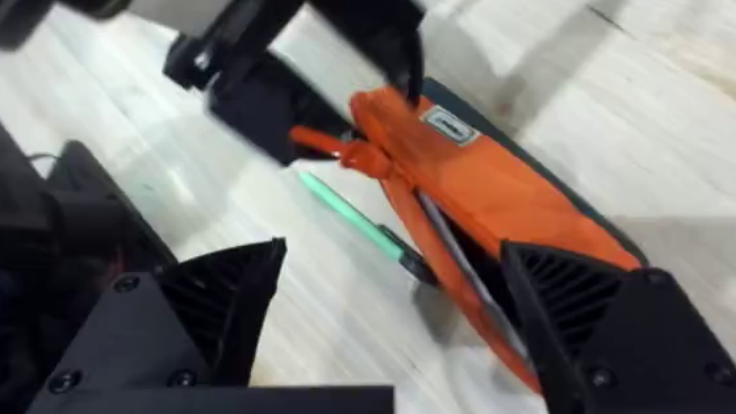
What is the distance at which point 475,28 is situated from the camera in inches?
13.78

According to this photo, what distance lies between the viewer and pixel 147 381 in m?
0.110

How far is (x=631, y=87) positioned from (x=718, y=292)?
13.8 centimetres

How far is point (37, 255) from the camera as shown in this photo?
1.332ft

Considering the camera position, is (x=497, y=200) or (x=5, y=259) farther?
(x=5, y=259)

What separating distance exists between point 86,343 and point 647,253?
305mm

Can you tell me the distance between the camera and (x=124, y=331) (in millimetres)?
125

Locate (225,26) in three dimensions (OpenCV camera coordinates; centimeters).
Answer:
(-6.2, -7.8, 21.2)

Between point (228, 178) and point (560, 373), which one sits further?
point (228, 178)

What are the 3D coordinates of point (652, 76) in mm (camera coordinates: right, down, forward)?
(182, -83, 300)

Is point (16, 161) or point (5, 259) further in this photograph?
point (16, 161)

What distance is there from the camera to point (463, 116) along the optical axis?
13.42 inches

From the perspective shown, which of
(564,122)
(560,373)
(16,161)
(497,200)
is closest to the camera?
(560,373)

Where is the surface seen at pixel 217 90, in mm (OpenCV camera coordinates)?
(-69, -54, 225)

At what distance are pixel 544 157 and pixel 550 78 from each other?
55 mm

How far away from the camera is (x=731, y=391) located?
3.88 inches

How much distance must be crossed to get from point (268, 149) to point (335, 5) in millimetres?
81

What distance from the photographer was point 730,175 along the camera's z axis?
11.09 inches

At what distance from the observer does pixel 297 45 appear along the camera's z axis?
0.416m

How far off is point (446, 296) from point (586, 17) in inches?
8.54

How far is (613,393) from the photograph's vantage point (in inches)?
4.01

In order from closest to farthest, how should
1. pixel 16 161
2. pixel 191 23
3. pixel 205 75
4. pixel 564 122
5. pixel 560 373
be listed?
pixel 560 373
pixel 191 23
pixel 205 75
pixel 564 122
pixel 16 161

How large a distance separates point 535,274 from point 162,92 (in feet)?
1.433
